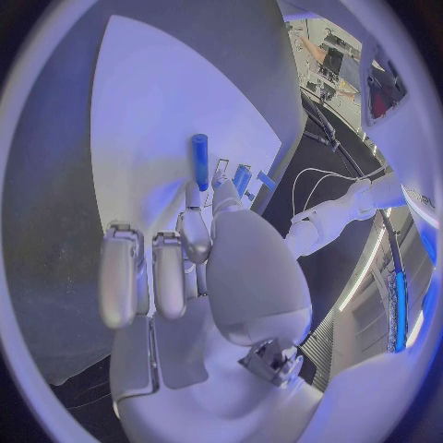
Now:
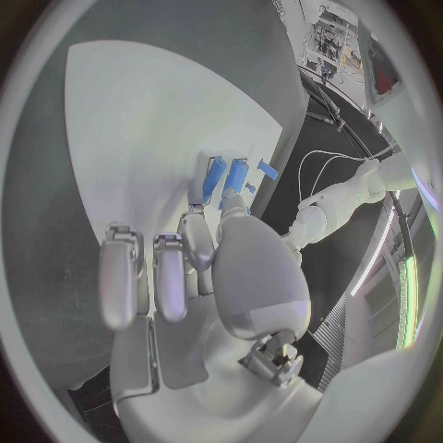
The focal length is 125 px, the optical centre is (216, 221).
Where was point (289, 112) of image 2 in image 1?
[288, 128]
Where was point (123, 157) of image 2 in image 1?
[141, 139]
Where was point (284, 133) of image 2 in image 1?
[283, 148]
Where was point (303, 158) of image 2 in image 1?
[297, 174]
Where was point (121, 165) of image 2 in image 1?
[137, 147]
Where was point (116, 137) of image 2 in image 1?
[138, 117]
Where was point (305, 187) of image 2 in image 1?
[298, 203]
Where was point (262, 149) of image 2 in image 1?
[262, 160]
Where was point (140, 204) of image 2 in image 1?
[149, 191]
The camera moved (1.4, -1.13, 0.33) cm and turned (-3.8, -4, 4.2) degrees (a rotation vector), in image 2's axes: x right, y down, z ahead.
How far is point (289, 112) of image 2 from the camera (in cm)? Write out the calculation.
Match in image 1: (288, 128)
Lens distortion: too large to triangulate
Estimated depth ≈ 25.8 cm
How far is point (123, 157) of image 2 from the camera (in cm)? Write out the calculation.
Match in image 1: (141, 139)
Lens distortion: too large to triangulate
Estimated depth ≈ 6.9 cm
